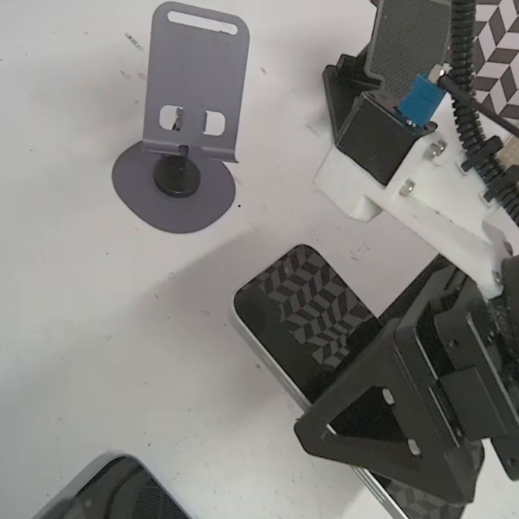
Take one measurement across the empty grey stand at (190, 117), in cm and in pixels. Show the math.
Actual size ~ 14.1 cm
Edge pixels: (161, 230), (218, 11)
Size in the image = sqrt((218 - 161)**2 + (230 - 11)**2) = 226 px
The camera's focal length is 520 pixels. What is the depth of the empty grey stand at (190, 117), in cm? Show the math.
Distance from the camera = focal length * actual size / size in the image = 520 * 14.1 / 226 = 32.4 cm
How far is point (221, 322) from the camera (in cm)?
33.4
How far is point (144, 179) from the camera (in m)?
0.375
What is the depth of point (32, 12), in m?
0.431
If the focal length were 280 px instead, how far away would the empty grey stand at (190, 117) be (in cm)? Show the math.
Distance from the camera = focal length * actual size / size in the image = 280 * 14.1 / 226 = 17.5 cm
